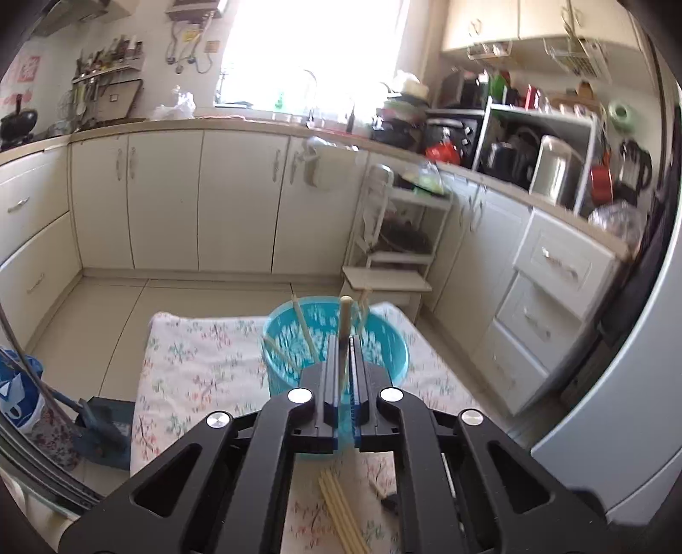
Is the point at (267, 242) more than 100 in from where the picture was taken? Nope
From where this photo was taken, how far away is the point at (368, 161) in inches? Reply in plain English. About 44.7 in.
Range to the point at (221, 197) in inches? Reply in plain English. The point at (221, 197) sits about 40.6 in away.
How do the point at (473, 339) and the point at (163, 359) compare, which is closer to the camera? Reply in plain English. The point at (163, 359).
